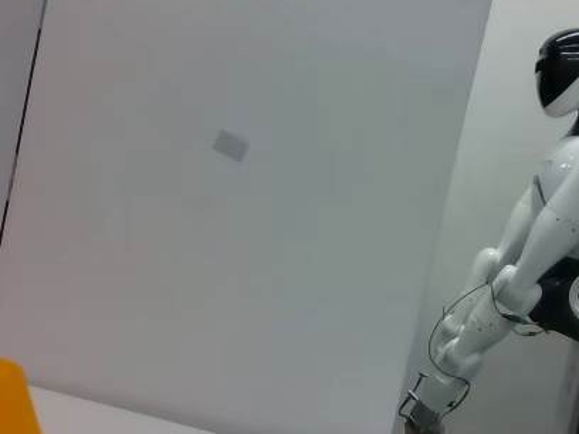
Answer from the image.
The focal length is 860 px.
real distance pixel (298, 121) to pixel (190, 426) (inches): 12.0
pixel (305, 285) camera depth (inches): 31.7
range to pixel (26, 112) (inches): 32.1
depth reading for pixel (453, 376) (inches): 78.6
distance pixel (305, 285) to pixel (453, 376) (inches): 50.5
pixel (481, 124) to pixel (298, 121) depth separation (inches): 65.6
